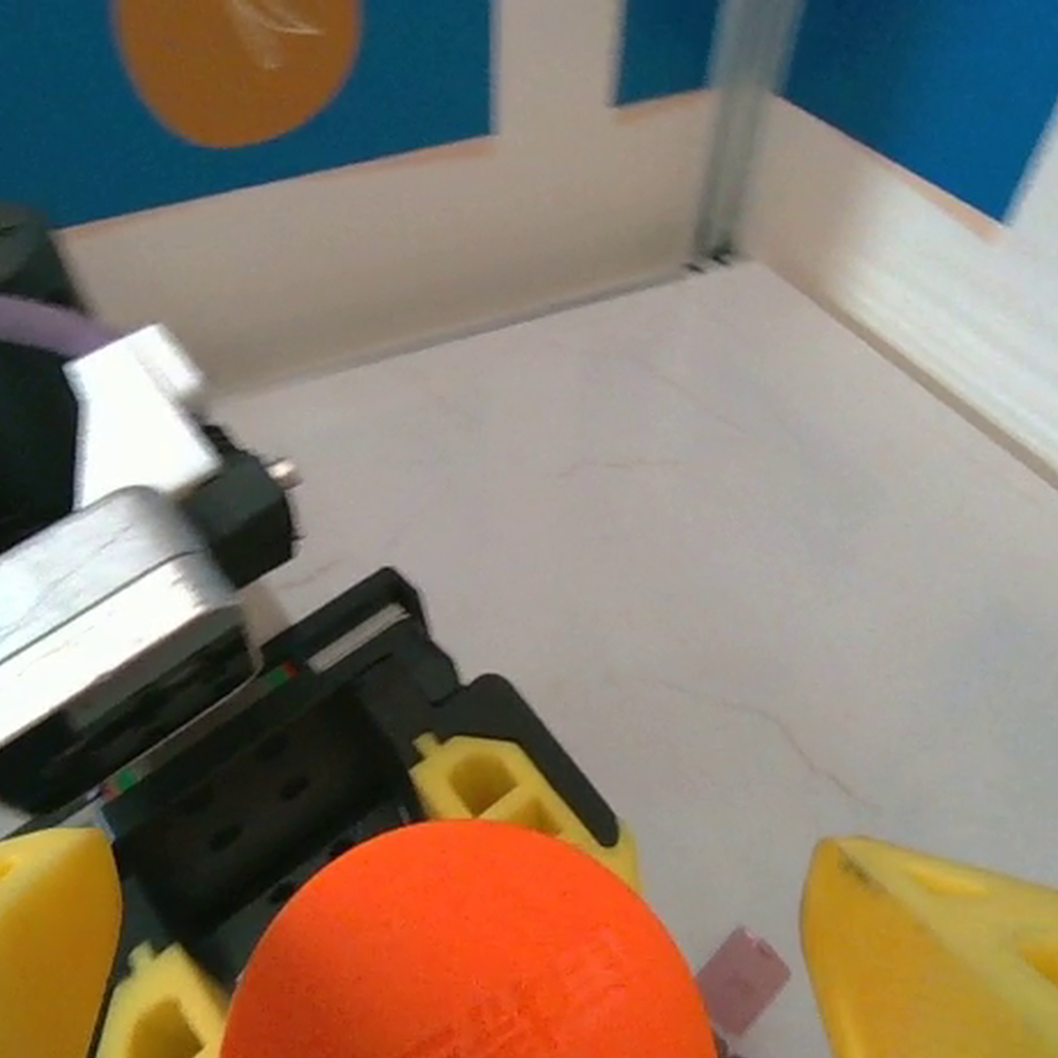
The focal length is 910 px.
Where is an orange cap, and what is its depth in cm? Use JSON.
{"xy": [465, 960], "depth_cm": 8.8}
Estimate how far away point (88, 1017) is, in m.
0.088
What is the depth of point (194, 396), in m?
0.140
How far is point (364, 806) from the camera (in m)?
0.192
